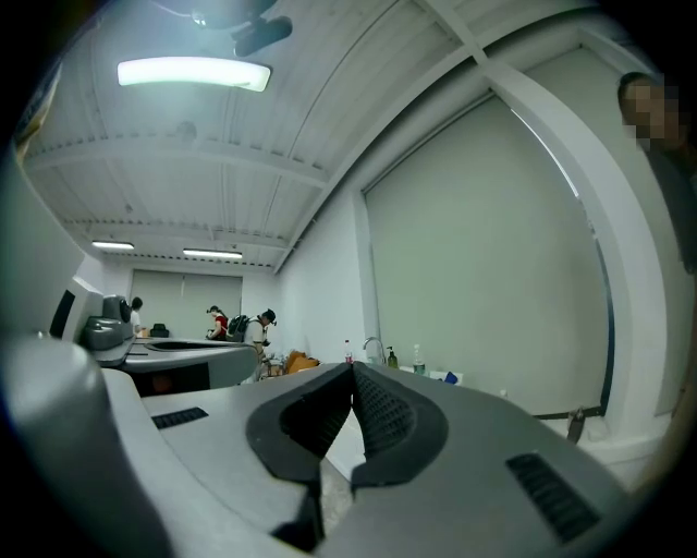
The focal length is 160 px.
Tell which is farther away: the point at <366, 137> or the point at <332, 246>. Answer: the point at <332, 246>
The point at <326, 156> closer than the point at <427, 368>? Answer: no
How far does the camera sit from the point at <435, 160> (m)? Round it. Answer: 1.1 metres
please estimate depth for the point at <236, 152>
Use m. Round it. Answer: 1.3 metres
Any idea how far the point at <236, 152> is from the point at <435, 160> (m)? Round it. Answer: 2.0 metres
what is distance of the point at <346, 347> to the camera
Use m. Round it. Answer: 1.5 metres
